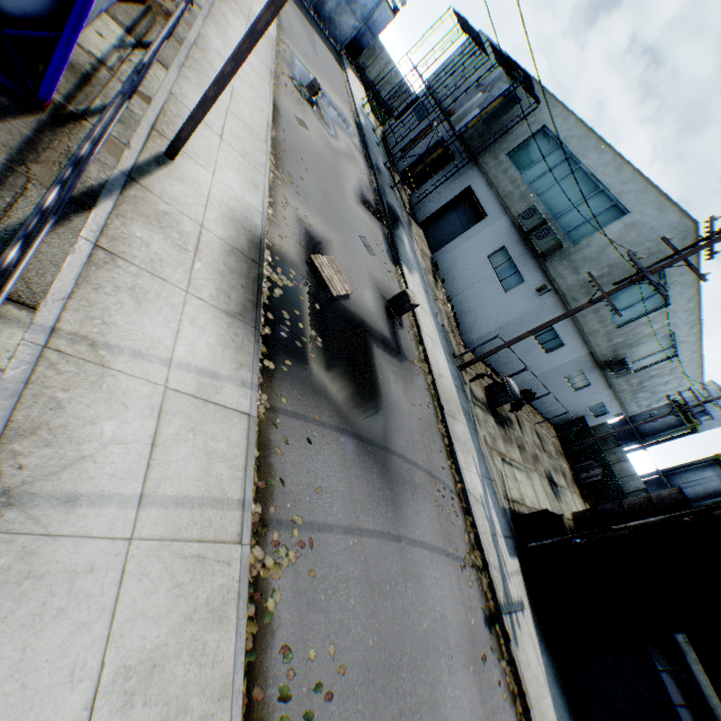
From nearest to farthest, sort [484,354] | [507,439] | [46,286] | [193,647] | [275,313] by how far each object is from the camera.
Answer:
[193,647] → [46,286] → [275,313] → [484,354] → [507,439]

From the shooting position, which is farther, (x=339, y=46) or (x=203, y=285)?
(x=339, y=46)

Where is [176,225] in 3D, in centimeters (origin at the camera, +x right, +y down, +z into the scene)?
(-330, -241, 645)

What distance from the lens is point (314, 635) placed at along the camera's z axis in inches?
200

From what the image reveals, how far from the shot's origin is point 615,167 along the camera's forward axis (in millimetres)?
16719

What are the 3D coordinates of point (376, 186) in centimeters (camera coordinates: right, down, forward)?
(95, -1009, 2091)

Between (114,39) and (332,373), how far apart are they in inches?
332

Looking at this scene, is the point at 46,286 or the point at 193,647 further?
the point at 46,286

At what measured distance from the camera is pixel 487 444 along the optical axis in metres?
14.3

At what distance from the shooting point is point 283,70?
17250 mm

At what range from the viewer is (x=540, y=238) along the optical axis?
17031 mm

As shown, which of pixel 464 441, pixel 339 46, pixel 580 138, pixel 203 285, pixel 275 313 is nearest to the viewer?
pixel 203 285

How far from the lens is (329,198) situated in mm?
13914

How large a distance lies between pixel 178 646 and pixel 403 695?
13.6 ft

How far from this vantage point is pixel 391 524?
7.58m

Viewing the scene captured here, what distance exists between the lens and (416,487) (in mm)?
9031

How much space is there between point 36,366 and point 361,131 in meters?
26.9

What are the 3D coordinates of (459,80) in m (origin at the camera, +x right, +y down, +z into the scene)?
(7.67, -21.79, 28.06)

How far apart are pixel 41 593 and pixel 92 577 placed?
1.24 ft

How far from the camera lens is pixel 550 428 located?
91.5ft

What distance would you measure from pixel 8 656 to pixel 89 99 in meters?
7.88

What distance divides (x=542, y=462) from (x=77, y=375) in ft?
71.7

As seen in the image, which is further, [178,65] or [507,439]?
[507,439]
